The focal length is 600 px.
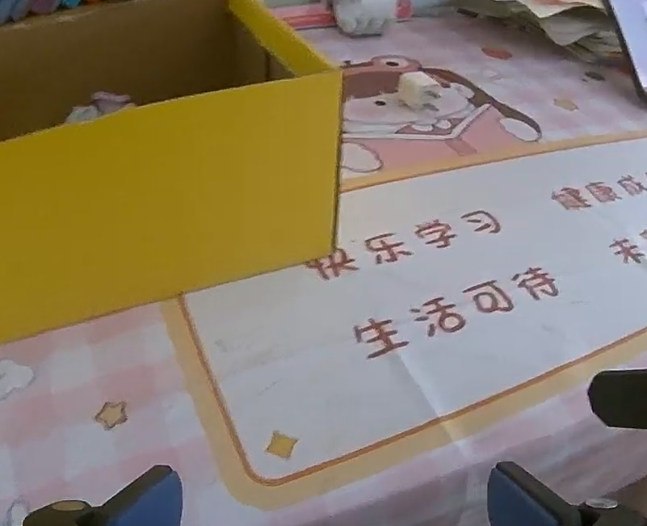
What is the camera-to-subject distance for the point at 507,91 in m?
0.573

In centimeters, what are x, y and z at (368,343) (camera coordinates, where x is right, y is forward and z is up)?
(2.3, 31.2, -4.2)

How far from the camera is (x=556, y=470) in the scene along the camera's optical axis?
283 millimetres

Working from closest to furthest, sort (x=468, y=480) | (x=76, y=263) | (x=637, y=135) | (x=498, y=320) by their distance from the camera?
(x=468, y=480) < (x=76, y=263) < (x=498, y=320) < (x=637, y=135)

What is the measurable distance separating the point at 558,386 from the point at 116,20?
39.2cm

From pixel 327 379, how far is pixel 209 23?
304 millimetres

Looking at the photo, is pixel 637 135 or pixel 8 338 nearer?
pixel 8 338

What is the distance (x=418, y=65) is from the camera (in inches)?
24.05

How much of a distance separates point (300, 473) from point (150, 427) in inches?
2.93

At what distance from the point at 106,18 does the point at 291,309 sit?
0.883 ft

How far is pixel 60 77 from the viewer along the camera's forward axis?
0.423 metres

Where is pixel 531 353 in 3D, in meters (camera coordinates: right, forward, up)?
(0.112, 0.310, -0.047)

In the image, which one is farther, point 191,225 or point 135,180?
point 191,225

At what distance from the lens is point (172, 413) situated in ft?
0.903

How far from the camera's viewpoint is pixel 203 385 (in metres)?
0.288

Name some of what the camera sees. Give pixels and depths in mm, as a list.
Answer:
- yellow box (110,224): 288 mm

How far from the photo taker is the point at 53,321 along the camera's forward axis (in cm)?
31.1

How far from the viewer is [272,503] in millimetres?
241
